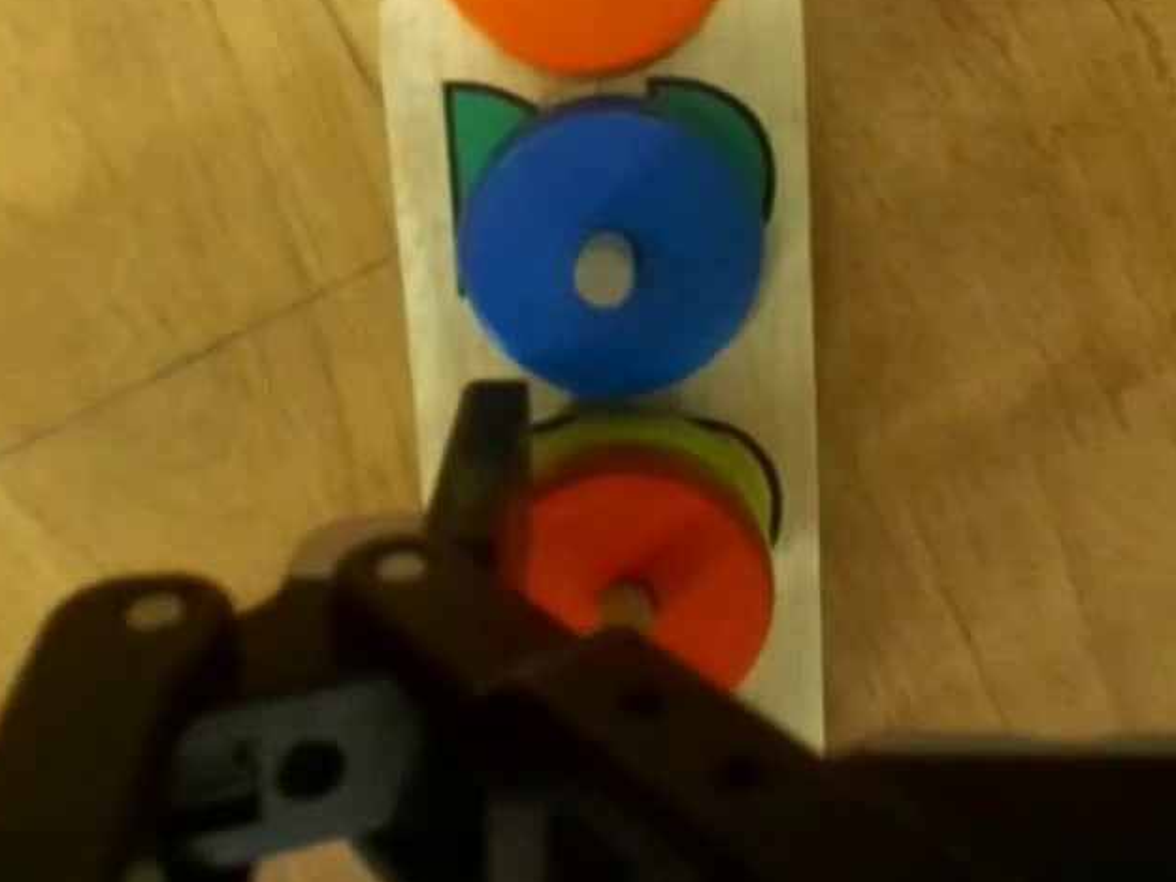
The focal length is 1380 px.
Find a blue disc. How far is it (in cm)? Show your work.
Position in the image: (602, 174)
Edge pixels: (487, 169), (735, 334)
Size in the image = sqrt((735 - 487)^2 + (334 - 169)^2) = 298 px
Physical size ≈ 3.6 cm
Distance from the camera = focal length * physical size / size in the image = 1380 * 3.6 / 298 = 16.7 cm
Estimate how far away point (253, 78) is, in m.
0.186
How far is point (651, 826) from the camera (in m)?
0.082
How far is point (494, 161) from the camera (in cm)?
16.7
